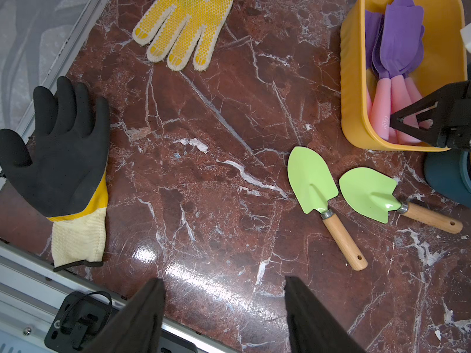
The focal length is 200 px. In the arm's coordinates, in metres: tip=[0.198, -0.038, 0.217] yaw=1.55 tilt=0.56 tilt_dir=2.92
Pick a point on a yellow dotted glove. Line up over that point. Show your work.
Yellow dotted glove: pixel (192, 20)
Going straight down, the gripper lands at: (206, 222)
Offset right in the image ≈ -0.024 m
Offset up in the image ≈ 0.299 m
Image right, in the arm's axes = (cos(yaw), sin(yaw)) = (cos(1.55), sin(1.55)) = (0.021, 1.000)
Image up, in the arm's axes = (-sin(yaw), cos(yaw)) = (-1.000, 0.021)
Move = offset right * image right + offset up * image up = -0.024 * (0.021, 1.000) + 0.299 * (-1.000, 0.021) = (-0.300, -0.018) m
New position = tip + move = (0.198, -0.038) + (-0.300, -0.018) = (-0.102, -0.056) m
Distance to move = sqrt((-0.300)^2 + (-0.018)^2) = 0.301 m
Lined up to begin with (within 0.02 m)? 0.301 >= 0.02, so no
